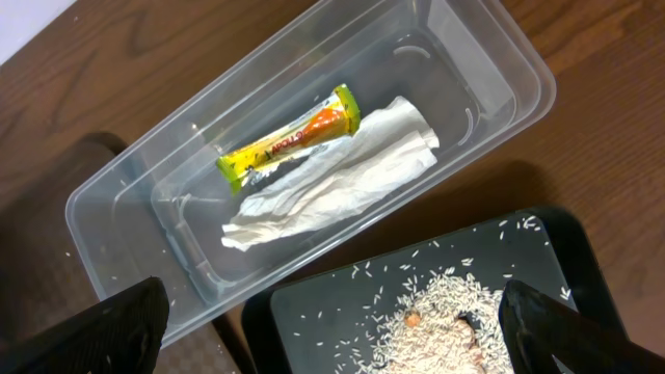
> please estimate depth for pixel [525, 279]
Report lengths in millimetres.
271mm.
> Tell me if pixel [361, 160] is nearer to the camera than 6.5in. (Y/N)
N.
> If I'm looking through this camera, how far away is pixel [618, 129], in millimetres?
264mm.
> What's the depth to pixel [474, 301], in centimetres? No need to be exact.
28cm.
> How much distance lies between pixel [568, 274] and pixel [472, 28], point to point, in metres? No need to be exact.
0.20m.
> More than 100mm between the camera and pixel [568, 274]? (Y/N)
Y.
